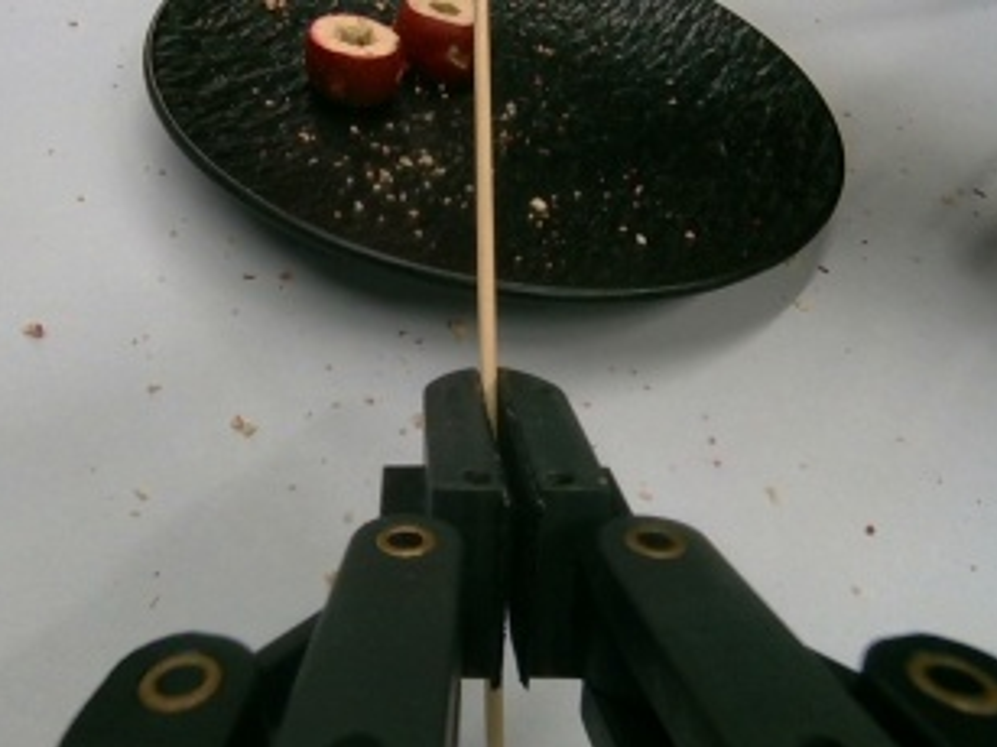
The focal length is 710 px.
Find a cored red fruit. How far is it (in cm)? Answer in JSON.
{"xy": [358, 63], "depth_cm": 19.8}
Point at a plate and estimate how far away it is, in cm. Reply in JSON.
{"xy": [667, 144], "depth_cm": 21.8}
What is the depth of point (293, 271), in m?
0.180
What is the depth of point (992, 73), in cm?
30.6
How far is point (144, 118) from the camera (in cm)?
21.3
